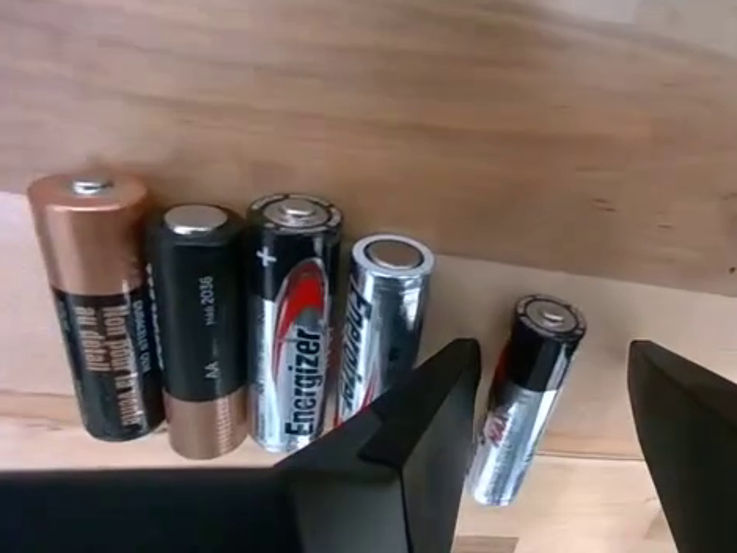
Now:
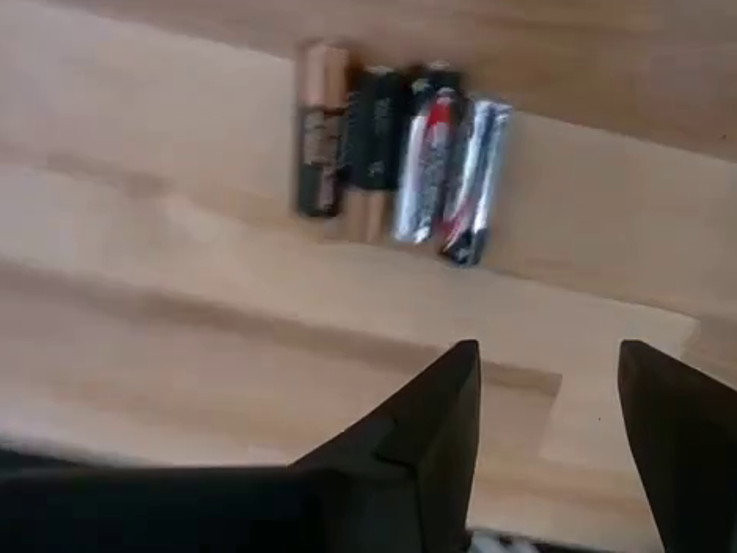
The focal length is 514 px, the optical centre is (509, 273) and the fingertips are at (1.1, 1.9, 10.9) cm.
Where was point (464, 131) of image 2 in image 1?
[351, 307]
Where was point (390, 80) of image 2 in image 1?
[209, 252]
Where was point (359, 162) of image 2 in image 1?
[176, 366]
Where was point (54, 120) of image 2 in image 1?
out of view
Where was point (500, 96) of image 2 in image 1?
[403, 232]
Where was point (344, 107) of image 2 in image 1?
[136, 287]
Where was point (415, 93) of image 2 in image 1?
[262, 260]
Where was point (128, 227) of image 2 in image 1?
out of view
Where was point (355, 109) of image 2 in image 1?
[159, 290]
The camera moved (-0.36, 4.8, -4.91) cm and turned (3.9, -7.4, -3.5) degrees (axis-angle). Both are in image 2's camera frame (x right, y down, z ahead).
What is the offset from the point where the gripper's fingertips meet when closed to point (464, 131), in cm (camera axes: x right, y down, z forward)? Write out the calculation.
Match in image 1: (351, 307)
Lens distortion: small
With the camera's turn undone = (351, 307) rotated by (-3.9, 7.4, 3.5) degrees = (418, 333)
Shift in y = 333 - 131 = 202 px
Pixels from centre = 333 - 273 = 60 px
Depth = (focal length * move down - pixels from centre * move ahead) / shift = (514 * 4.8 - 60 * (-4.91)) / 202 = (2467.2 - (-294.6)) / 202 = 2761.8 / 202 = 13.7 cm
Right of the camera = (x - centre x) * depth / focal length = (464 - 509) * 13.7 / 514 = -1.2 cm
Down from the camera = (y - centre y) * depth / focal length = (131 - 273) * 13.7 / 514 = -3.8 cm
From the fingertips = (right, down, depth) - fingertips = (-1.2, -3.8, 13.7) - (1.1, 1.9, 10.9) = (-2.3, -5.7, 2.8) cm
If I closed now, would that point be between the fingertips? no
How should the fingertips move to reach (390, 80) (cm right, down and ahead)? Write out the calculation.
Match in image 1: (209, 252)
Lens distortion: small
With the camera's turn undone = (209, 252) rotated by (-3.9, 7.4, 3.5) degrees = (293, 272)
Shift in y = 272 - 80 = 192 px
Pixels from centre = 272 - 273 = -1 px
Depth = (focal length * move down - pixels from centre * move ahead) / shift = (514 * 4.8 - (-1) * (-4.91)) / 192 = (2467.2 - 4.91) / 192 = 2462.29 / 192 = 12.8 cm
Right of the camera = (x - centre x) * depth / focal length = (390 - 509) * 12.8 / 514 = -3.0 cm
Down from the camera = (y - centre y) * depth / focal length = (80 - 273) * 12.8 / 514 = -4.8 cm
From the fingertips = (right, down, depth) - fingertips = (-3.0, -4.8, 12.8) - (1.1, 1.9, 10.9) = (-4.1, -6.7, 1.9) cm
If I closed now, would that point be between the fingertips? no
